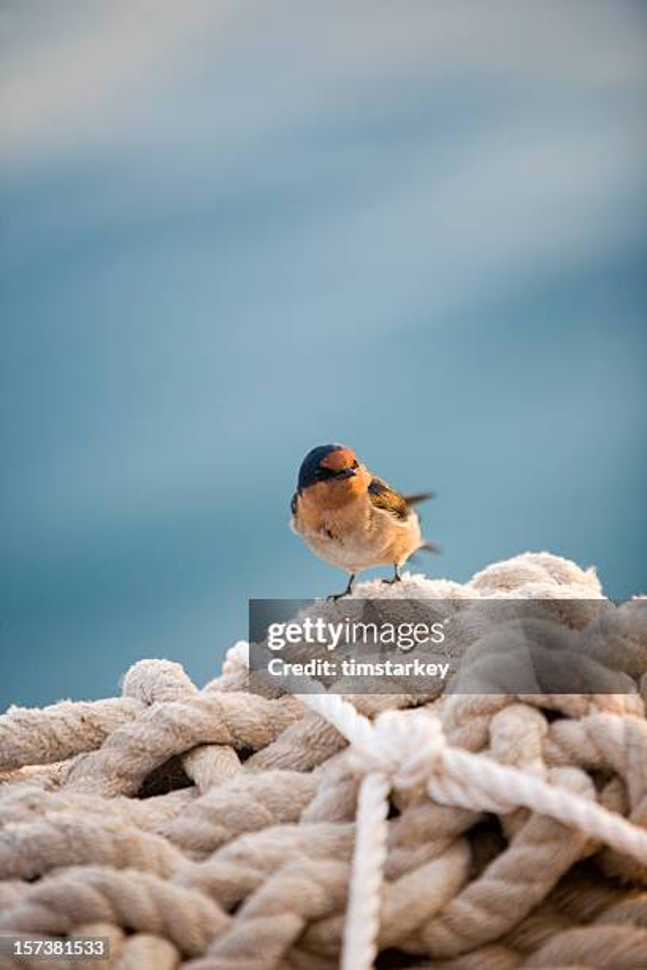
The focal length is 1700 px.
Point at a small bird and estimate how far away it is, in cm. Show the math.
Pixel: (354, 515)
Edge pixels: (300, 468), (405, 560)
Span in the image = √((405 − 300)² + (560 − 468)²) = 140 px
True span ≈ 6.2 cm
Distance from the camera = focal length × true span ÷ span in the image = 1700 × 6.2 ÷ 140 = 75.3 cm
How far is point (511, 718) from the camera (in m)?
0.432
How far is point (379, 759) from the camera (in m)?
0.426
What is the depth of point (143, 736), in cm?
47.4
